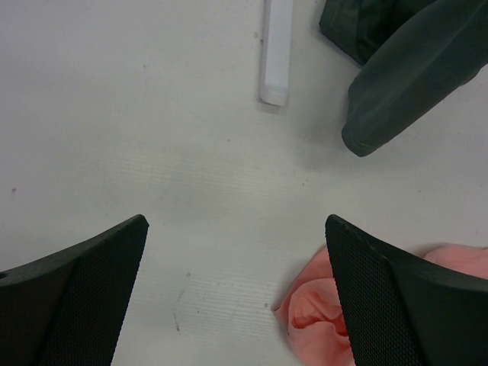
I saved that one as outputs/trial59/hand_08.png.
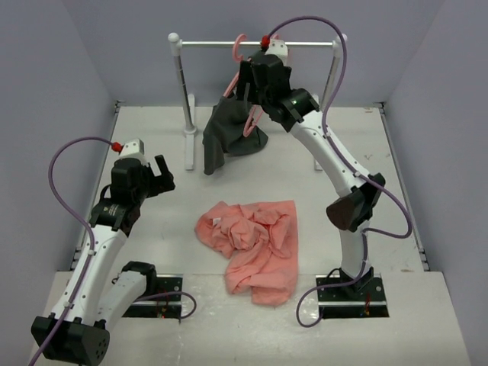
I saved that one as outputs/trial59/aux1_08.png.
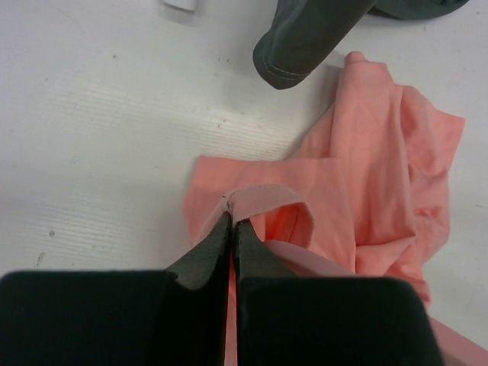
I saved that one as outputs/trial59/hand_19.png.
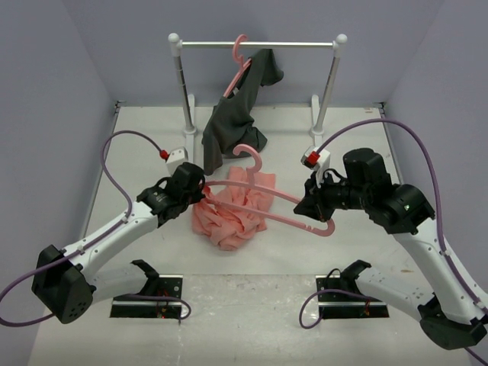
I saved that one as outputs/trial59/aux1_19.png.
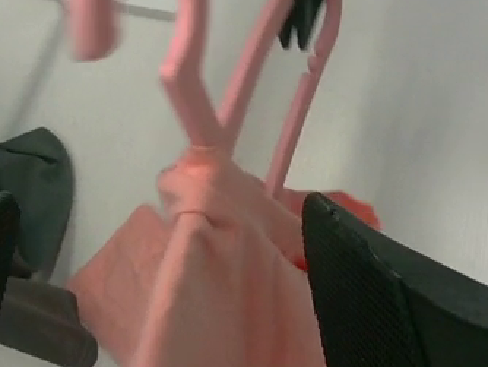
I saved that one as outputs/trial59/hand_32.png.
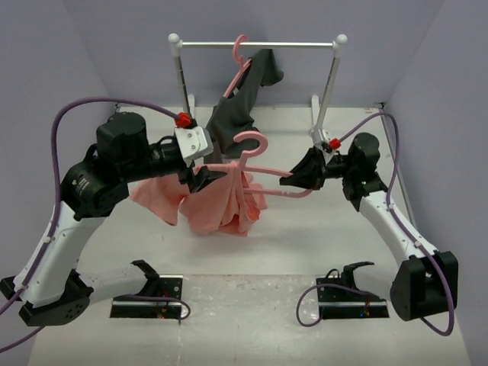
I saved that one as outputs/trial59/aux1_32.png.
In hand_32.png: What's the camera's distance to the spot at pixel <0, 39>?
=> 74.4 cm
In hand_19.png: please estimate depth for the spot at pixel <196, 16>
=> 25.8 cm
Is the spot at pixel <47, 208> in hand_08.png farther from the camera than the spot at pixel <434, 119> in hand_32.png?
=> no
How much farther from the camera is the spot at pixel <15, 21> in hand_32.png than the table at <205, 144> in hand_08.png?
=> 41.3 cm
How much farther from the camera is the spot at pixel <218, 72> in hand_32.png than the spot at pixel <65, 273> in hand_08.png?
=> 57.5 cm
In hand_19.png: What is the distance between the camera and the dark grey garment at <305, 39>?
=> 16.7 cm
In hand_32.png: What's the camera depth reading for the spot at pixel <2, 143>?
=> 66.2 cm
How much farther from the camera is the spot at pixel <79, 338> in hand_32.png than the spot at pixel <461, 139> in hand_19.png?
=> 15.7 cm
